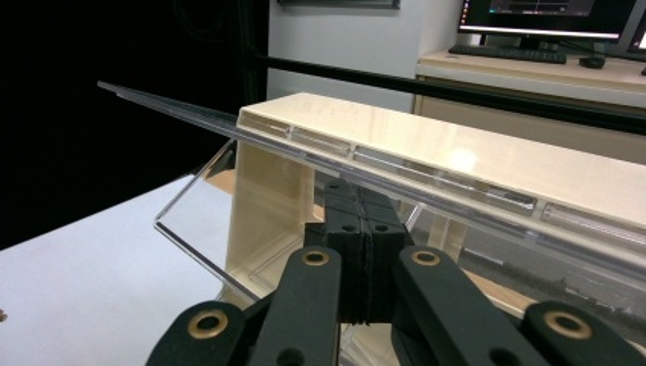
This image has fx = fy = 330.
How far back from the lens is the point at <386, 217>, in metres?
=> The depth is 0.091 m.
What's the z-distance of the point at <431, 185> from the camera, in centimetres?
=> It's about 15.4 cm away.
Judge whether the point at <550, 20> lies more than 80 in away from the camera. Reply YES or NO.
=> NO
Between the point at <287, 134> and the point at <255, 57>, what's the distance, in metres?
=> ~1.207 m
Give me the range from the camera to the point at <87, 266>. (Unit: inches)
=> Maybe 17.3 in.
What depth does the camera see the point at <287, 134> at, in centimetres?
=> The depth is 20.2 cm.
